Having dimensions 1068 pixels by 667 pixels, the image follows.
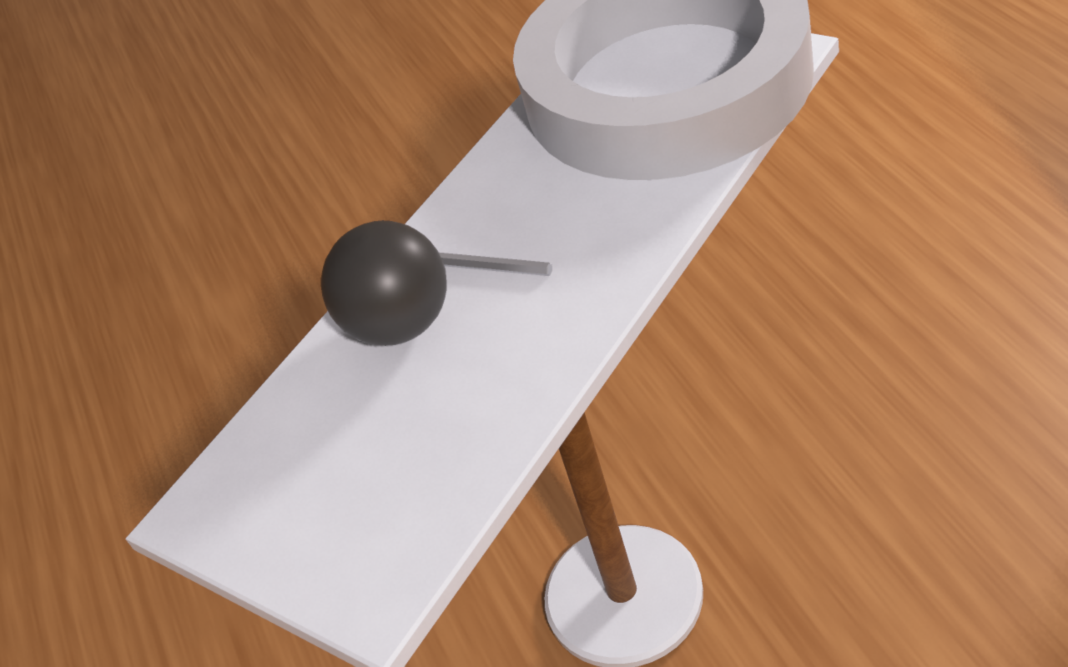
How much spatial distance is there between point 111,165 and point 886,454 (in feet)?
1.91

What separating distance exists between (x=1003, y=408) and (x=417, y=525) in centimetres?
35.4

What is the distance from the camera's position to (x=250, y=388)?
0.74 metres

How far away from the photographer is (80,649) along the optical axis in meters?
0.64

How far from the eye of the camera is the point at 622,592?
576 millimetres

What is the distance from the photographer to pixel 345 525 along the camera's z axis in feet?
1.24

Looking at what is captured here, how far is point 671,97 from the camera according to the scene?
1.452ft

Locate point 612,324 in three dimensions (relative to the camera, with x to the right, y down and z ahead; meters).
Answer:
(0.025, -0.003, 0.410)

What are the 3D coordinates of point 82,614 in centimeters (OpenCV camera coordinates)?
(-22.6, 14.0, 65.5)

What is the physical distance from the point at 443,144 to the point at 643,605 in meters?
0.38

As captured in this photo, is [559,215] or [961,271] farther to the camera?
[961,271]

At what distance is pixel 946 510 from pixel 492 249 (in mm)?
267

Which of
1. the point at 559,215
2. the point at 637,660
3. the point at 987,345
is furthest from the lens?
the point at 987,345

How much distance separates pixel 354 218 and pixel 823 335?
0.31 m

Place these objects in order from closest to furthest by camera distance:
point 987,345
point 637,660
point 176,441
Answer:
point 637,660 < point 987,345 < point 176,441

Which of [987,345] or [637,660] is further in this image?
[987,345]

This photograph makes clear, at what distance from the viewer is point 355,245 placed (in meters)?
0.40

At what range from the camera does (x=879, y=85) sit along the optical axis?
31.42 inches

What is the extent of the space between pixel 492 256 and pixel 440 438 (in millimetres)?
78

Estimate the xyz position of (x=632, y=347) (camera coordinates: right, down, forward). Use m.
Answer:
(0.053, 0.007, 0.696)

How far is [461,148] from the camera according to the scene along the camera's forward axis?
2.776 ft

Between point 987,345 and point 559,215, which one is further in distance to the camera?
point 987,345

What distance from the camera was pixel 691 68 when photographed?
491 mm
